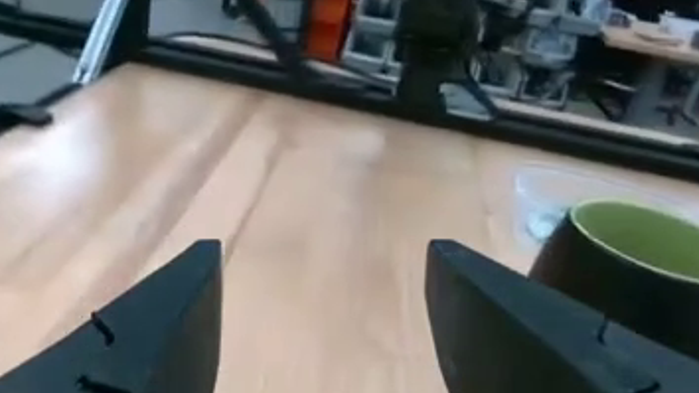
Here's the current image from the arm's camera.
1. Which of the spot at pixel (x=358, y=352) and the spot at pixel (x=95, y=332) is at the greater distance from the camera? Reply in plain English.
The spot at pixel (x=358, y=352), by depth.
2. Which of the spot at pixel (x=540, y=204) and the spot at pixel (x=141, y=352) is at the greater distance from the camera? Reply in plain English.
The spot at pixel (x=540, y=204), by depth.
3. Which of the spot at pixel (x=571, y=251) and the spot at pixel (x=644, y=91) is at the greater distance from the camera? Reply in plain English.
The spot at pixel (x=644, y=91), by depth.
